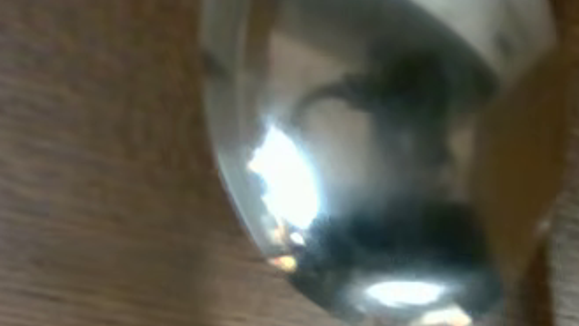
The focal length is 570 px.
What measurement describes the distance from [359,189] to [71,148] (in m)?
0.043

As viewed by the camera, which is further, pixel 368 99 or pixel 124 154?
pixel 124 154

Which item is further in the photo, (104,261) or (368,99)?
(104,261)

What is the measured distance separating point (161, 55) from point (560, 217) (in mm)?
61

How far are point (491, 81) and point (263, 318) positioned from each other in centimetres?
5.2

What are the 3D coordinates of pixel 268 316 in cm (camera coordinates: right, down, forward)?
(-0.3, 2.4, 9.1)

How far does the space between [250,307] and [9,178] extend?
0.128 ft

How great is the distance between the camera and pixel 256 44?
0.067 meters

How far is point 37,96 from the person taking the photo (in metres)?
0.084

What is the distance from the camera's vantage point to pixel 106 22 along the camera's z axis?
0.261ft

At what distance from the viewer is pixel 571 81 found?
0.074 metres

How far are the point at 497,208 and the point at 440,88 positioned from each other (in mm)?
17

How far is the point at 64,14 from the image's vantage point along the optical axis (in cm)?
8.0

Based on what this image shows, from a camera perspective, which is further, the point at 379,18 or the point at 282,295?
the point at 282,295

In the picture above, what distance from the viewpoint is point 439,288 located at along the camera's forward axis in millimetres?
70

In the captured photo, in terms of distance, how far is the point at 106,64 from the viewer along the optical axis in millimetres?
81

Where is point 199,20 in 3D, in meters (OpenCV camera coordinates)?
(-0.011, -0.018, 0.076)

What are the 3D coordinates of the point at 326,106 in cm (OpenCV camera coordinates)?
(0.4, -0.6, 6.6)

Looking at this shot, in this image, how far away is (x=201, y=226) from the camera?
0.087 metres

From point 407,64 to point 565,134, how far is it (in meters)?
0.028

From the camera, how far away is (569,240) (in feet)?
0.268
